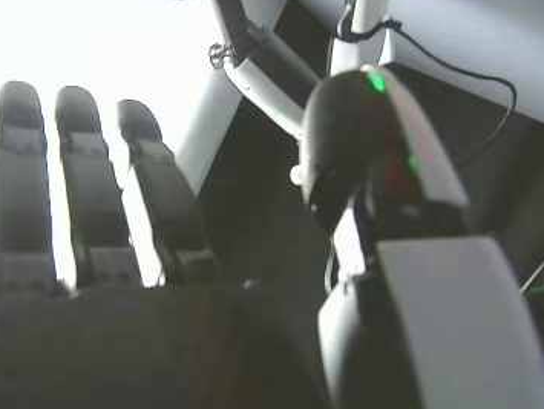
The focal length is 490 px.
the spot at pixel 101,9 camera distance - 17.3 inches.
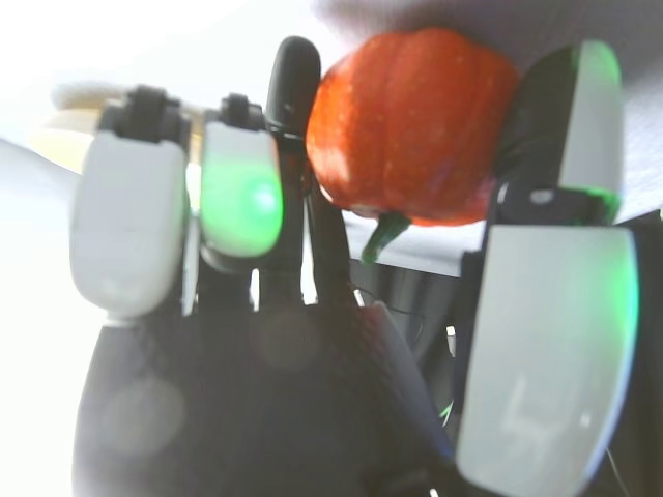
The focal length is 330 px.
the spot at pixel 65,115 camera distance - 7.3 inches.
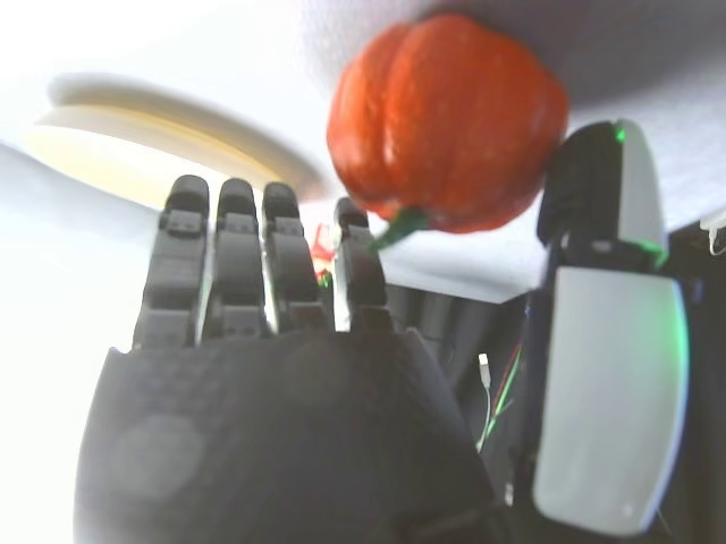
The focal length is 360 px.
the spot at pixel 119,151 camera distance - 10.1 inches.
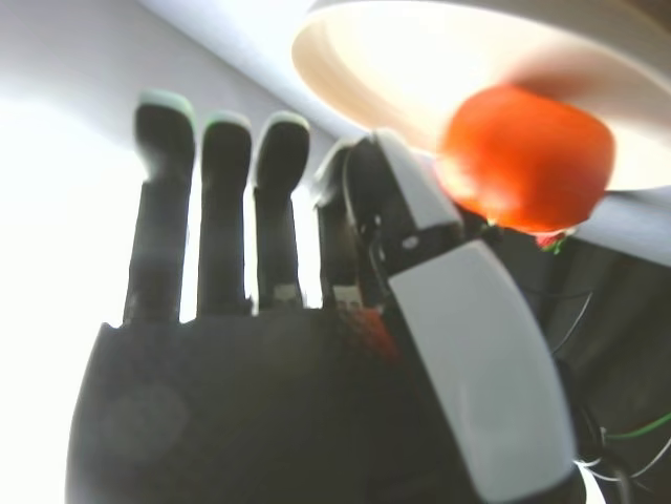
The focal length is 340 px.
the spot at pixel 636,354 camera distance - 27.3 inches.
